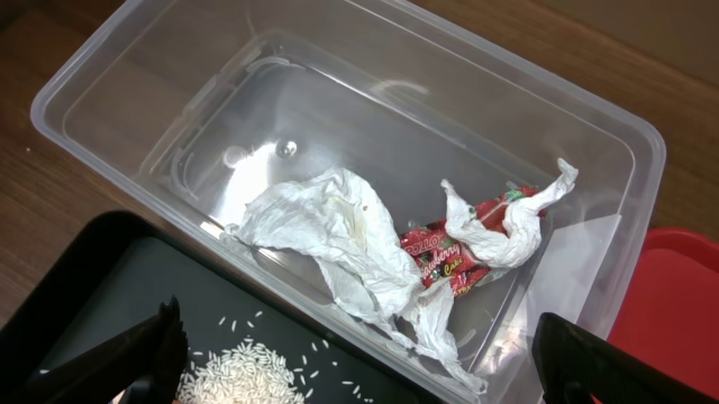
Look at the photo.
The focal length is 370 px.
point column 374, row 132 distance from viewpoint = 0.310 meters.
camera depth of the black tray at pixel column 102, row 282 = 0.270 meters.
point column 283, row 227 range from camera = 0.259 meters.
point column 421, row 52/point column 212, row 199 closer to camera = Point column 421, row 52.
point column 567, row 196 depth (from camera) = 0.269 meters.
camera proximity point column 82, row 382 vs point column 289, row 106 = Point column 82, row 382.
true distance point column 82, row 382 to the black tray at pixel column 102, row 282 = 0.255 meters.
